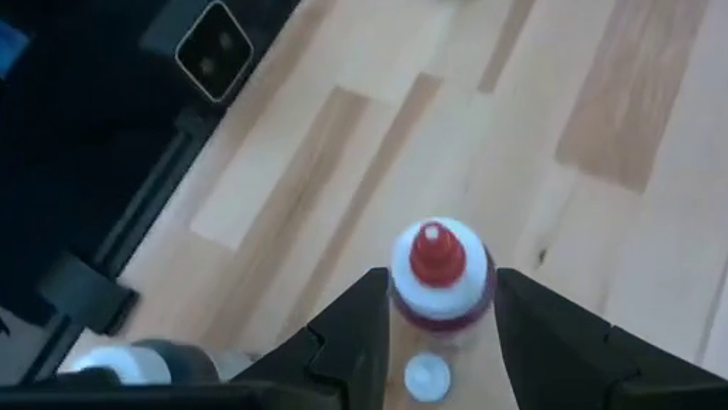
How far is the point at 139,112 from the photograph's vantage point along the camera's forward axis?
0.333m

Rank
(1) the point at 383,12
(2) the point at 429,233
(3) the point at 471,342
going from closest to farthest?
(2) the point at 429,233 < (3) the point at 471,342 < (1) the point at 383,12

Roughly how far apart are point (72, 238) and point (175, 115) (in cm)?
9.4

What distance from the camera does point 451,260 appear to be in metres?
0.117

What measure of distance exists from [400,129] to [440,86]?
0.113 feet

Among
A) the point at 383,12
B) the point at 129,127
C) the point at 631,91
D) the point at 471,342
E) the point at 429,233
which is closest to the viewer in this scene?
the point at 429,233

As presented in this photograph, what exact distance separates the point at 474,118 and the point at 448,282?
148mm

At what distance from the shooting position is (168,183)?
0.273 metres

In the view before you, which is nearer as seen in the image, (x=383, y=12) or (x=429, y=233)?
(x=429, y=233)

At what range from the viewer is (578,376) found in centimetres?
6.4

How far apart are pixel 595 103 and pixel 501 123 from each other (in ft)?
0.168

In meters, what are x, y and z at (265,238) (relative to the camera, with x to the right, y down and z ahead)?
(-0.052, 0.018, 0.247)

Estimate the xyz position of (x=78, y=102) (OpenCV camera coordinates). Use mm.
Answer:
(-241, -87, 406)

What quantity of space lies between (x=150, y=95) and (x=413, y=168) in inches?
8.32

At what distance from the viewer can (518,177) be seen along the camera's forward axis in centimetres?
23.0

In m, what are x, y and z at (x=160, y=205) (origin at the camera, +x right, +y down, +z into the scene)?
(-0.114, 0.000, 0.268)

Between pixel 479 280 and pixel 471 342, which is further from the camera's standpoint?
pixel 471 342

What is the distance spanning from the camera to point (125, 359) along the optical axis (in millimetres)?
137

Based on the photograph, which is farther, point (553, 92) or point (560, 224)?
point (553, 92)

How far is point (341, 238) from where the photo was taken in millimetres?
238

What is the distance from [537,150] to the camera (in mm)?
234

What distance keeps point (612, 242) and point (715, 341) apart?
0.058 m

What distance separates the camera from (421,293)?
4.90 inches
